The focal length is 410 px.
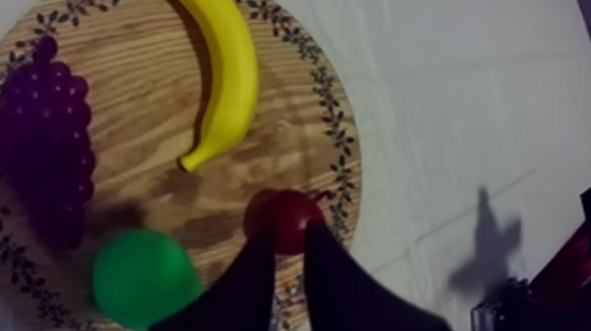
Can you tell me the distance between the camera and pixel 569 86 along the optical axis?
2.210ft

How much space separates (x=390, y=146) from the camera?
409mm

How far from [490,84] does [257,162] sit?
36.7cm

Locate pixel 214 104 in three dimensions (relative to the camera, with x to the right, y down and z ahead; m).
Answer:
(-0.061, -0.046, 0.302)

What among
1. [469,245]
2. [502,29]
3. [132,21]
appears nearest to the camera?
[132,21]

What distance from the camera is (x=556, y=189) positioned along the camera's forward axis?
583mm

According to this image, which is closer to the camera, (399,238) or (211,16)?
(211,16)

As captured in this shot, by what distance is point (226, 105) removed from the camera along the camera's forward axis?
0.979 ft

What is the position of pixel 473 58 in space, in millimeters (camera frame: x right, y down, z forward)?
(242, -144, 505)

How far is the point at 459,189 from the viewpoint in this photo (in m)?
0.454

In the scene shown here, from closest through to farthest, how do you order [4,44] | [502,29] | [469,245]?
[4,44] < [469,245] < [502,29]

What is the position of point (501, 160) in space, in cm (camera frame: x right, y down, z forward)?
(28.0, -0.6, 50.5)

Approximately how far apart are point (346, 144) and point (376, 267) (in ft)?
0.401

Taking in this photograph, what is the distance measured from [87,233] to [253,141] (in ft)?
0.502

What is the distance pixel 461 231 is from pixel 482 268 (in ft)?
0.215

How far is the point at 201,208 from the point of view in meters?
0.312

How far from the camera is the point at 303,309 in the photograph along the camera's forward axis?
33.5 cm

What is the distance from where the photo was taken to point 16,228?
236 mm

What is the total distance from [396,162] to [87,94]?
29.7 centimetres

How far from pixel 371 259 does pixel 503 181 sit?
0.251 m

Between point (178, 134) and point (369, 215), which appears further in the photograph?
point (369, 215)

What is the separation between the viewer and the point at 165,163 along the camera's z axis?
303mm

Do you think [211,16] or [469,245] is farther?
[469,245]
